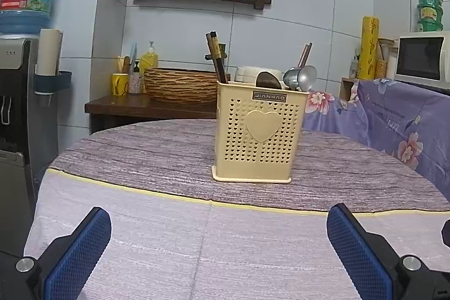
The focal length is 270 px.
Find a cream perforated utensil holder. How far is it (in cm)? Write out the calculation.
Position in the image: (256, 134)
Edges: (216, 131), (298, 137)
Span in the image = sqrt((298 - 216)^2 + (137 - 131)^2) = 82 px
Actual span ≈ 13.2 cm
Distance from the camera = focal length * actual span / span in the image = 270 * 13.2 / 82 = 43.5 cm
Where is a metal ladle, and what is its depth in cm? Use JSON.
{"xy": [300, 77], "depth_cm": 44.8}
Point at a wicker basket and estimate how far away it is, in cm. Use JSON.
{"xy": [181, 83], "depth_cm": 101.6}
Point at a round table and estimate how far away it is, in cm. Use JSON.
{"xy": [218, 276], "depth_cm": 22.2}
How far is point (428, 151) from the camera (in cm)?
71.9
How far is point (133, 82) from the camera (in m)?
1.275
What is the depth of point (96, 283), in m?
0.187
